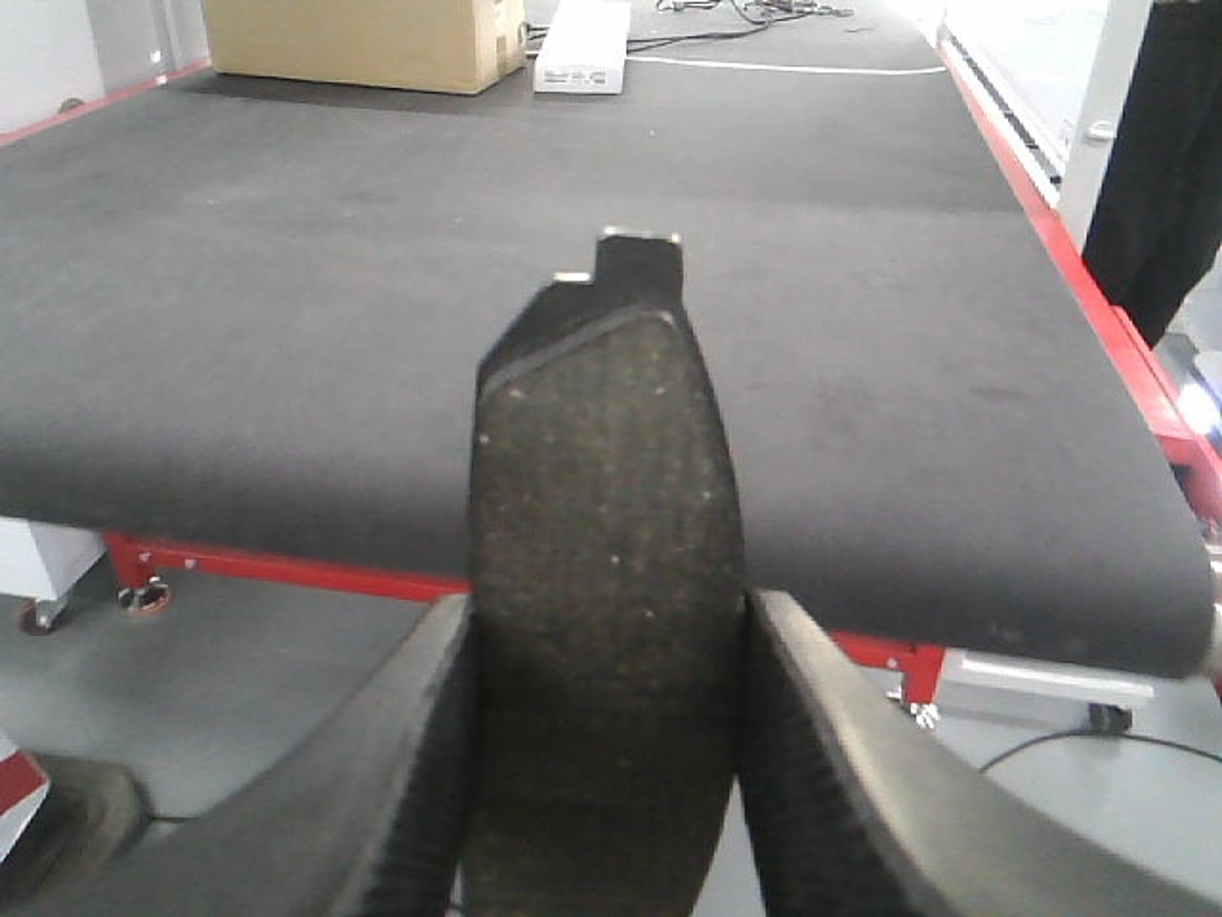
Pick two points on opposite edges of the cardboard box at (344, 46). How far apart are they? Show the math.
Physical size ≈ 49.4 cm
Edge pixels: (210, 46), (524, 46)
Apparent size = 524 - 210 = 314 px
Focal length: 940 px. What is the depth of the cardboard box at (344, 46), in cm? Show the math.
Distance from the camera = focal length · physical size / apparent size = 940 · 49.4 / 314 = 147.9 cm
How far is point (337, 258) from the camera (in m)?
0.901
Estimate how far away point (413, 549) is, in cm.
61.8
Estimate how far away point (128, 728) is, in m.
1.416
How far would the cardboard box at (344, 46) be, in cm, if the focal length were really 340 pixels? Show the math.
Distance from the camera = focal length · physical size / apparent size = 340 · 49.4 / 314 = 53.5 cm
